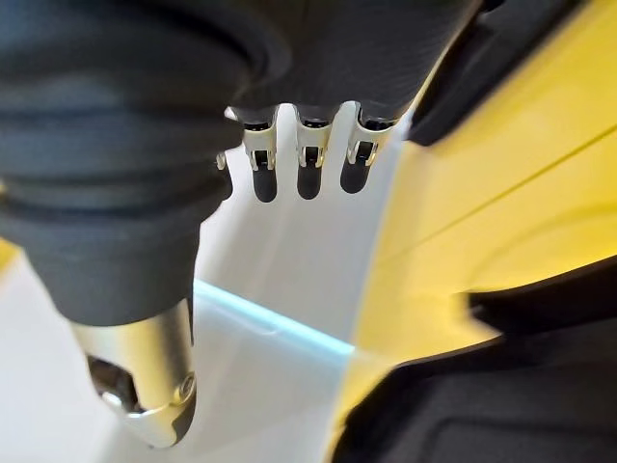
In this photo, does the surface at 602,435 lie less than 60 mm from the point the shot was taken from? no
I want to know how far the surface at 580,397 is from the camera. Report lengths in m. 0.170 m
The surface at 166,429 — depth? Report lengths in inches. 3.1 in
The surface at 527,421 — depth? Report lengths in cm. 18.7 cm
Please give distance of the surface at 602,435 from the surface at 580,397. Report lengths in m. 0.020 m
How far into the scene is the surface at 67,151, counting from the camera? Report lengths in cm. 4.1 cm
